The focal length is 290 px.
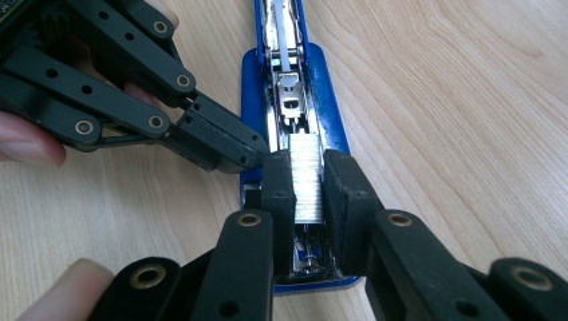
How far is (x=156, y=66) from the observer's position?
10.9 centimetres

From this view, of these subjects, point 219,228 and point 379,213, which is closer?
point 379,213

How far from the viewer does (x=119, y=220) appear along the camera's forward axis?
14.7 centimetres

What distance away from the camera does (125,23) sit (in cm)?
10.5

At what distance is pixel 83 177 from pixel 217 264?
0.457 ft

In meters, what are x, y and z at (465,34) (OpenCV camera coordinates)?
(0.116, -0.081, 0.184)

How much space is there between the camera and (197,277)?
64 millimetres

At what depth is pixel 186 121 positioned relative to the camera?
114 millimetres

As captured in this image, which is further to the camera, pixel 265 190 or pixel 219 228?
pixel 219 228

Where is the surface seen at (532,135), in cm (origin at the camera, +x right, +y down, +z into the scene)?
(13.6, -1.3, 15.7)

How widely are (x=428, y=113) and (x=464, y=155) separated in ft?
0.10

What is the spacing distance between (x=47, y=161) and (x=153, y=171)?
60 millimetres

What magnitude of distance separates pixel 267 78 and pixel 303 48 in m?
0.02

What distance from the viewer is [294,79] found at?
136 mm

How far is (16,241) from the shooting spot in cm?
14.5

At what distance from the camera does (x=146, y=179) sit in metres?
0.15

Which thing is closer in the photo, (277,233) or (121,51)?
(277,233)
